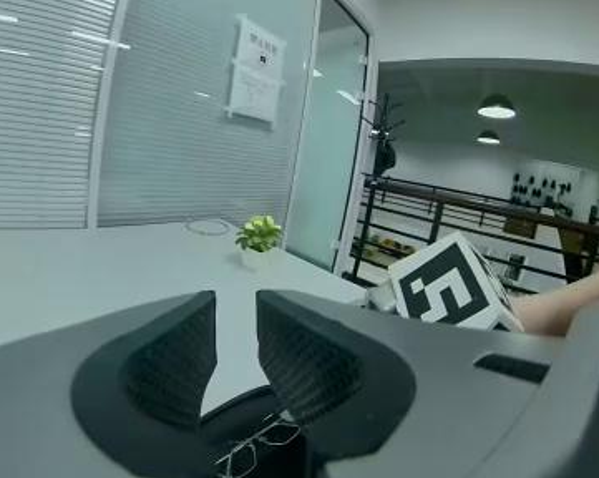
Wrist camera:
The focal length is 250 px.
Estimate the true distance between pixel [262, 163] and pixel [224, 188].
~10.2 inches

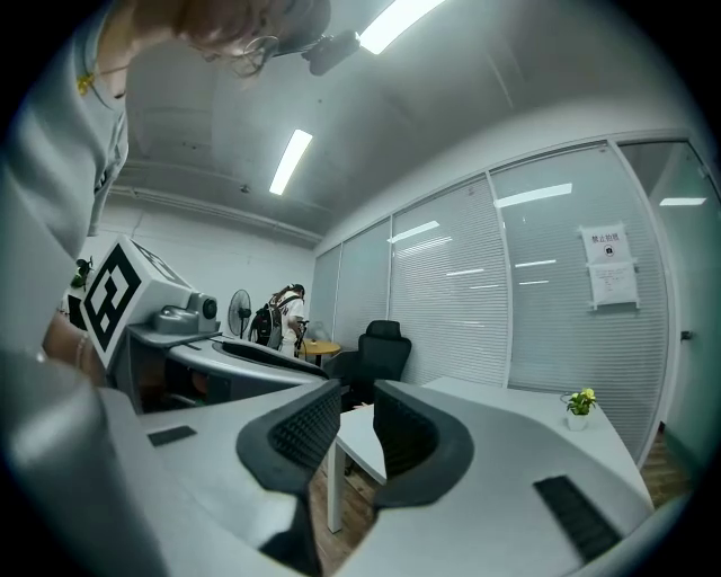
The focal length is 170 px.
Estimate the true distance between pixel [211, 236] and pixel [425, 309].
~132.2 inches

